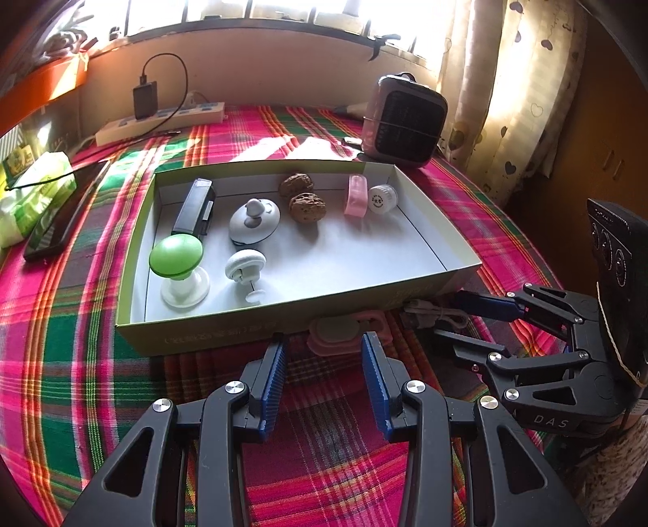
real distance the point at (252, 131) to the point at (361, 305): 34.0 cm
depth to the point at (188, 208): 15.1 cm
nearer item, the point at (258, 202) vs the point at (466, 193): the point at (258, 202)
deeper object, the point at (361, 305) vs the point at (252, 131): the point at (252, 131)
the point at (135, 287) depth (from camera): 11.3 cm
depth of the point at (196, 403): 7.2 cm
distance from the point at (135, 287) to the point at (466, 193): 44.3 cm
